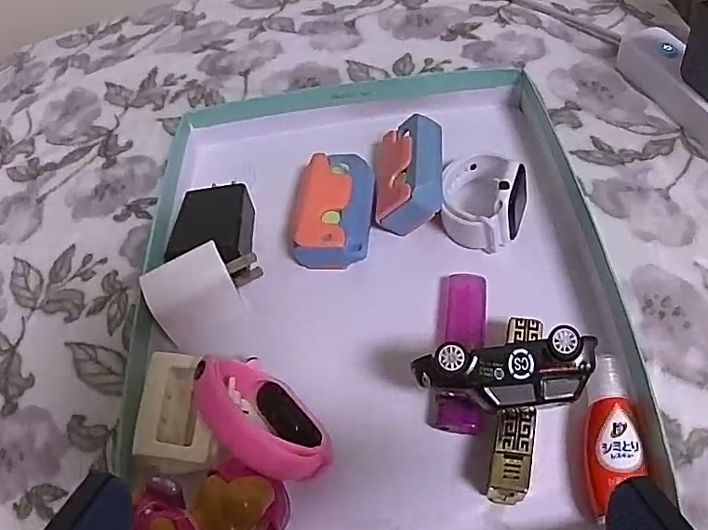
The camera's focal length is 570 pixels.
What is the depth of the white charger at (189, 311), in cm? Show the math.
Real span ≈ 4.2 cm
Opposite edges: (160, 327), (236, 287)
Span in the image = √((236 - 160)² + (327 - 287)²) = 86 px
Distance from the camera = focal length · real span / span in the image = 570 · 4.2 / 86 = 27.8 cm
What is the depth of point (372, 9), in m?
0.465
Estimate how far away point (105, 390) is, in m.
0.286
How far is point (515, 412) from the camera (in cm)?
23.0
